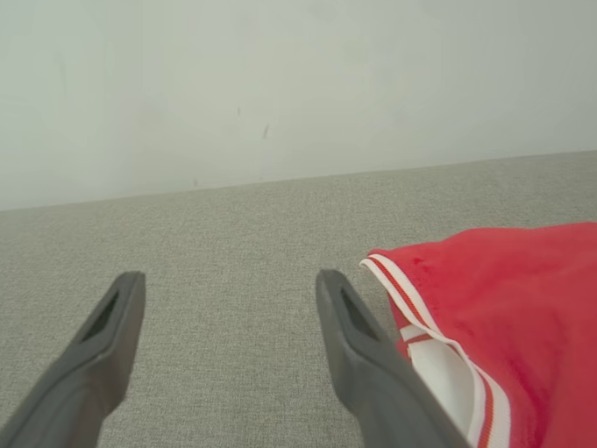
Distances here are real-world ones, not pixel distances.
* **pixel column 536, row 346 → pixel column 491, row 32 length:** 476mm.
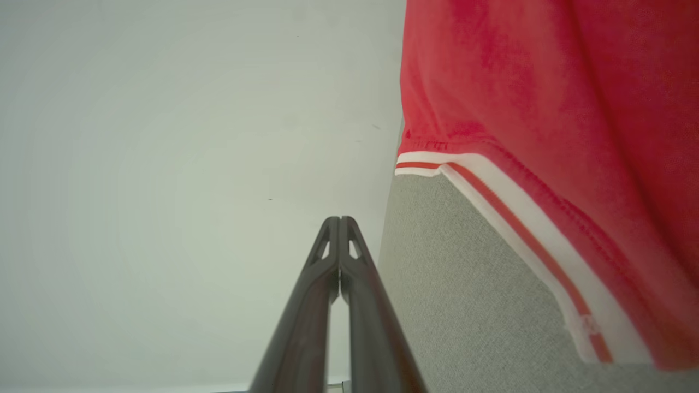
* **pixel column 373, row 285 → pixel column 375, row 198 length:** 598mm.
